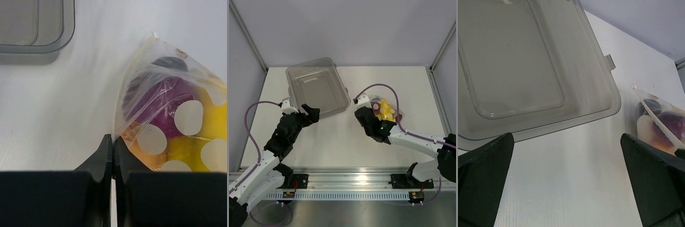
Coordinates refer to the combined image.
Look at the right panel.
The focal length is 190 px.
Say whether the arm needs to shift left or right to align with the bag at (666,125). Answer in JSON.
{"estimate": "right"}
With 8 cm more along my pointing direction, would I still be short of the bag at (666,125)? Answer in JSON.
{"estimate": true}
